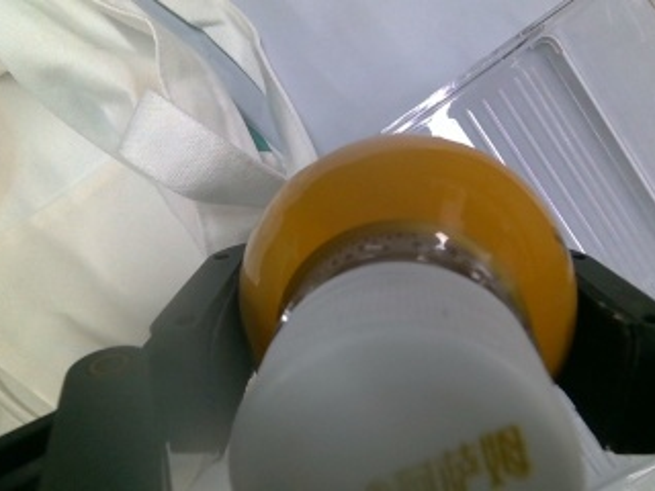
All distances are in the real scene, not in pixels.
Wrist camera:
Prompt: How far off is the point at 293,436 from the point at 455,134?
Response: Approx. 22.2 cm.

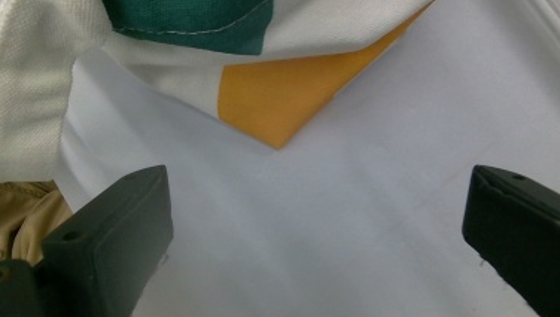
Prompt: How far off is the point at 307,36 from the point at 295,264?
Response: Approx. 11.9 cm.

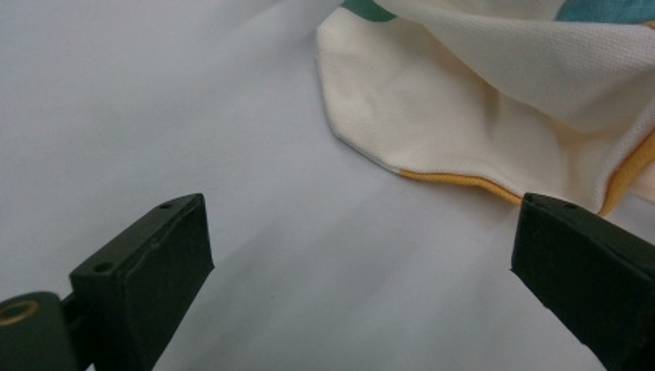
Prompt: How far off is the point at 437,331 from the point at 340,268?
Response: Approx. 4.0 cm.

